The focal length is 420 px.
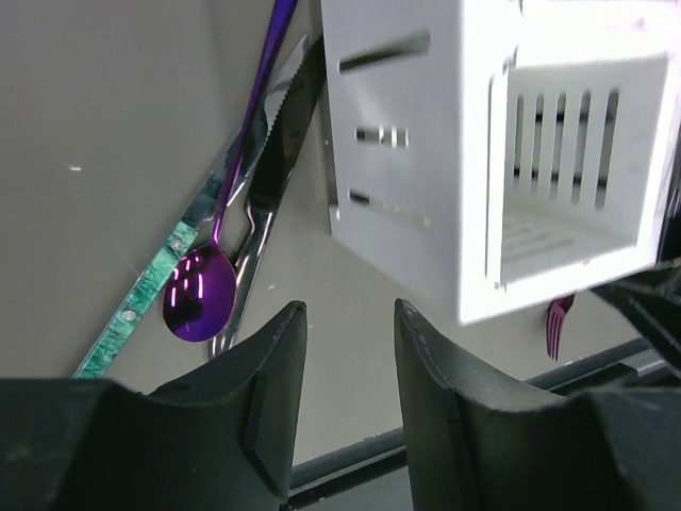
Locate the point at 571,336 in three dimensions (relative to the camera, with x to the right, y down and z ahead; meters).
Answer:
(0.209, 0.075, 0.382)

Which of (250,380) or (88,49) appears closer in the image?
(250,380)

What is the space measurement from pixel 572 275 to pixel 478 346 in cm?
18.3

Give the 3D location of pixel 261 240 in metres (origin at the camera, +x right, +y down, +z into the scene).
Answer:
(-0.049, -0.009, 0.243)

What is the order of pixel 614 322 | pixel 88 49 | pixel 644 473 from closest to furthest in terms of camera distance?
1. pixel 644 473
2. pixel 88 49
3. pixel 614 322

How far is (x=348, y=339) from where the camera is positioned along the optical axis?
0.289 metres

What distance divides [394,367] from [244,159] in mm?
185

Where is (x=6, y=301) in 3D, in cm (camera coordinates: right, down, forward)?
(-16.9, 2.3, 20.5)

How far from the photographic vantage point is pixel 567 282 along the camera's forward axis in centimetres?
17.0

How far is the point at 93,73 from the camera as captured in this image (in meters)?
0.192

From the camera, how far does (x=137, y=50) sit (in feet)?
0.643

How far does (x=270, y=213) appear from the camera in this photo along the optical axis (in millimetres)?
240

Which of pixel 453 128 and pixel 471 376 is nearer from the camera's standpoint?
pixel 471 376

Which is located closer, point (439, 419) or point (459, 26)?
point (439, 419)

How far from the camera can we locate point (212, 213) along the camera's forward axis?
0.228m

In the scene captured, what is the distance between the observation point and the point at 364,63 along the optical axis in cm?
18.0

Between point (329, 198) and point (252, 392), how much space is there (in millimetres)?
191

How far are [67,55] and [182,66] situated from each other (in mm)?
49

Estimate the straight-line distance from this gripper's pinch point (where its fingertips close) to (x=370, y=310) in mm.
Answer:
142

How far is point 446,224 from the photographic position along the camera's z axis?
14.7 cm

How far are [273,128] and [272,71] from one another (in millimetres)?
29

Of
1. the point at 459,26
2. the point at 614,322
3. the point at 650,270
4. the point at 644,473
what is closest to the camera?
the point at 644,473

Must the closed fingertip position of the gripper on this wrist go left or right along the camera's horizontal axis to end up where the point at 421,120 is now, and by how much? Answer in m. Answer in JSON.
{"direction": "right", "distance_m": 0.026}

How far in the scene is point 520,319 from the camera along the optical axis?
1.144 ft

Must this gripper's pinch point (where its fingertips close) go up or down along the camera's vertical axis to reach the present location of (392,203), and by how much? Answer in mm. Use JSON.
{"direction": "up", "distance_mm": 42}

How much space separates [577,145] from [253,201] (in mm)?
167

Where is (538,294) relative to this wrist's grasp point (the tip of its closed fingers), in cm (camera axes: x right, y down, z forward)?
(7.5, -0.4, 1.4)
